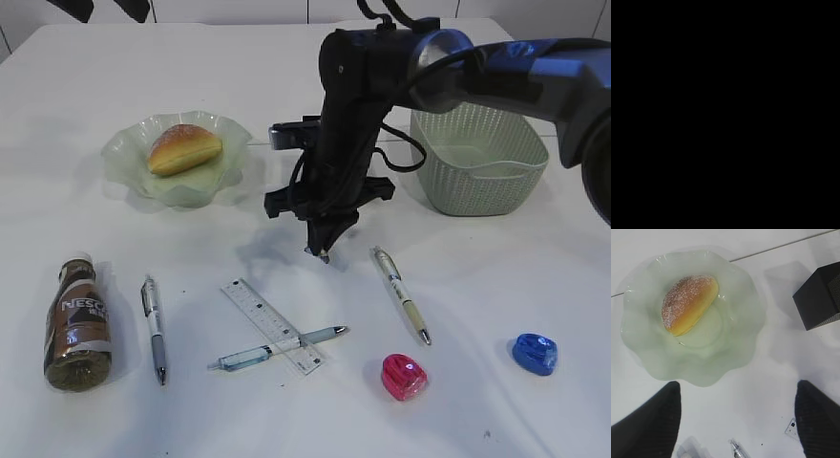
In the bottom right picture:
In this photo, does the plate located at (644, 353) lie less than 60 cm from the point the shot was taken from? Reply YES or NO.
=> YES
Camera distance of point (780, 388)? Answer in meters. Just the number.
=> 0.406
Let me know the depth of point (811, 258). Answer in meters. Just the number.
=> 0.452
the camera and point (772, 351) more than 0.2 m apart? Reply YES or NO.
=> YES
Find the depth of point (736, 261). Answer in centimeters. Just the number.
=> 44.2
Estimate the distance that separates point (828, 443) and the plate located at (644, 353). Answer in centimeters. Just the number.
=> 31.5
